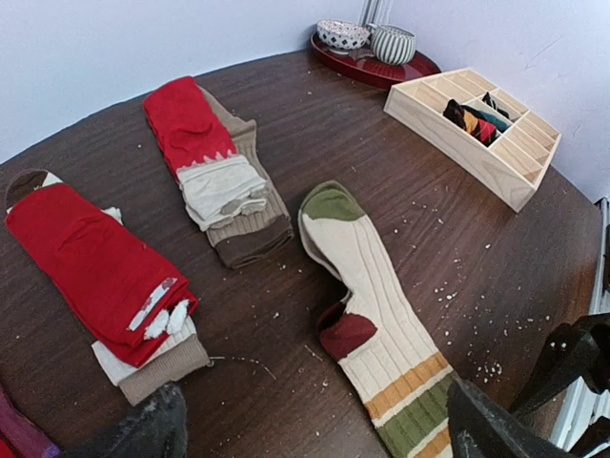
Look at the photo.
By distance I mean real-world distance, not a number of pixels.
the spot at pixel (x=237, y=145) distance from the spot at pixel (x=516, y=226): 38.4 centimeters
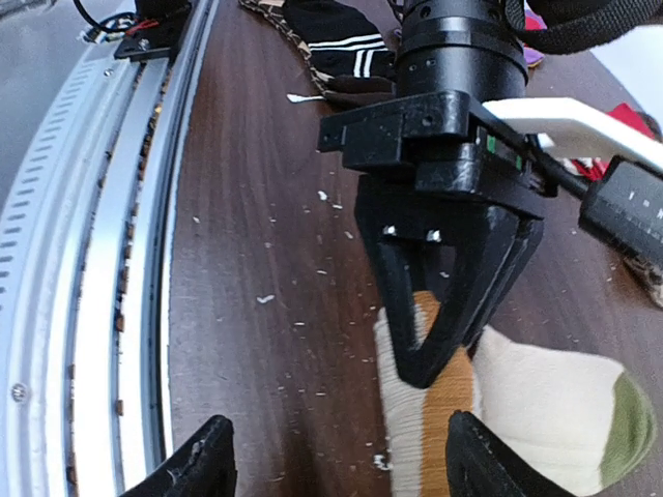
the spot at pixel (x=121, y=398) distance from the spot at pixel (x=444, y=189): 16.7 centimeters
